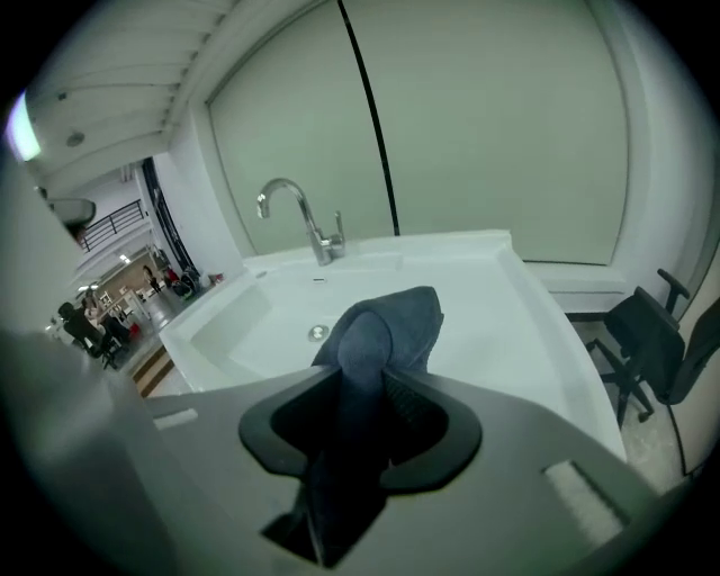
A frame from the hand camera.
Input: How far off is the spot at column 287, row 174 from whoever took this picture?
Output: I'd say 1138 mm.
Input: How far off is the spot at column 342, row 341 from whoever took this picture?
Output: I'd say 106 mm.
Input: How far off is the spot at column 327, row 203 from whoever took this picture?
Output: I'd say 1167 mm.
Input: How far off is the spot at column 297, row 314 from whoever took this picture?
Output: I'd say 494 mm.
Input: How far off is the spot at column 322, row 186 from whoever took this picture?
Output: I'd say 1103 mm.
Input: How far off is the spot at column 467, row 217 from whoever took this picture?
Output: I'd say 874 mm.
